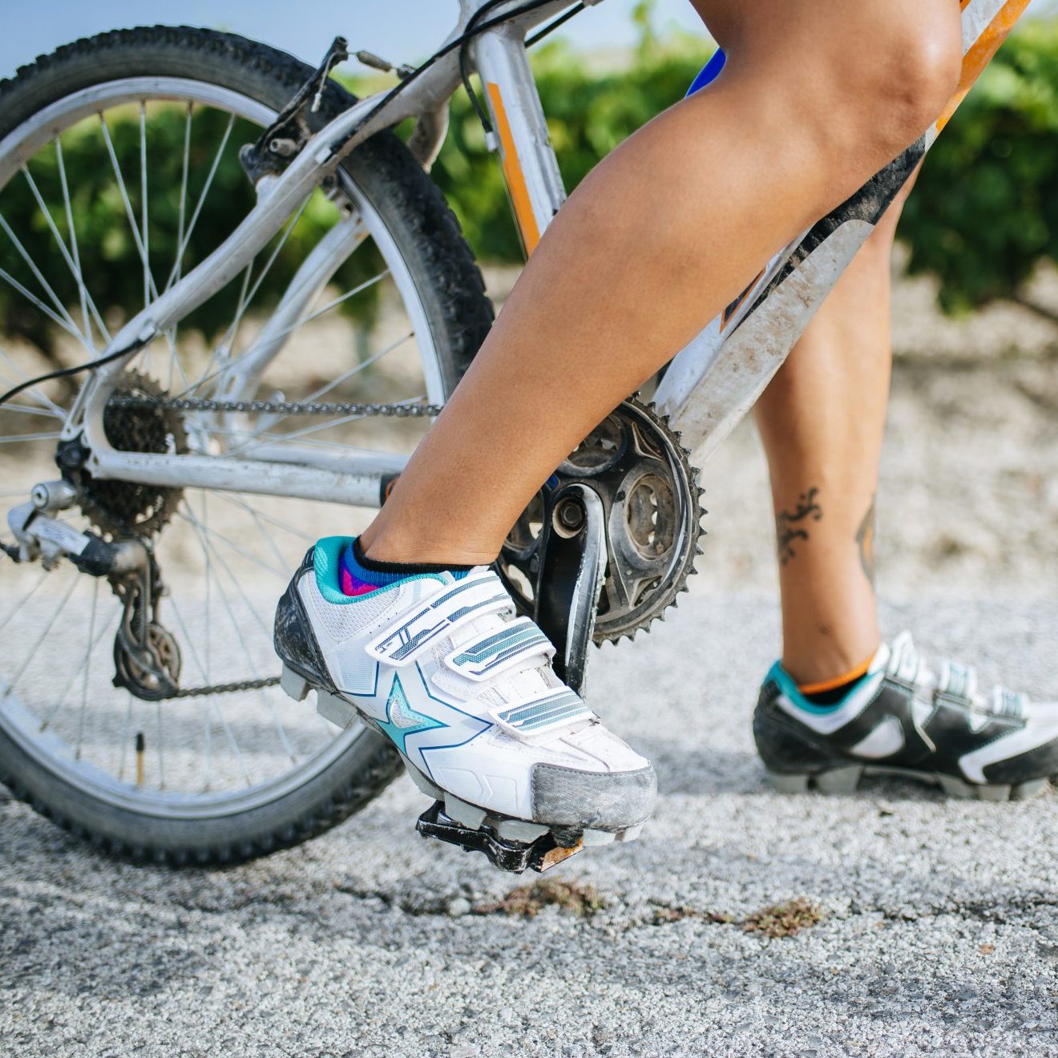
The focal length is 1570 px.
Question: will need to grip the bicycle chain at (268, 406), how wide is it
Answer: 0.9 cm

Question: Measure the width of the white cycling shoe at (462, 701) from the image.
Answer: 10.8 cm

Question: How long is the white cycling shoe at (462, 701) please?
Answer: 24.2 cm

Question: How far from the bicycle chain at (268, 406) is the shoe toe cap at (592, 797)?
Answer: 39.1 cm

